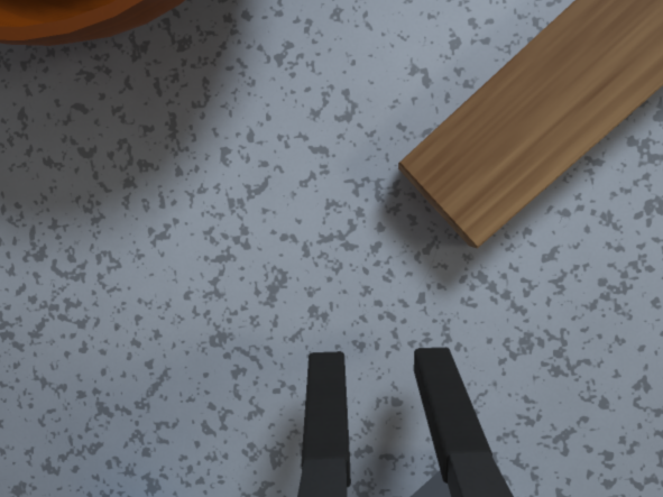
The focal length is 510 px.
Where do I need to move, side to side and up and down, to be pointing at the block at column 565, row 94?
a. 2 inches to the right / 3 inches up b. 2 inches to the left / 3 inches up c. 2 inches to the right / 3 inches down d. 2 inches to the left / 3 inches down
a
what in-plane offset gets the end effector aligned with pixel column 198, row 88 in the wrist cam view
a. 2 inches to the left / 3 inches down b. 2 inches to the left / 3 inches up c. 2 inches to the right / 3 inches up d. 2 inches to the right / 3 inches down
b
What's the sideways correction so the jaws line up with pixel column 48, row 334?
a. 4 inches to the left b. 4 inches to the right
a
3 inches forward along the gripper axis — would that still leave it short of pixel column 198, row 88?
a. No b. Yes
a
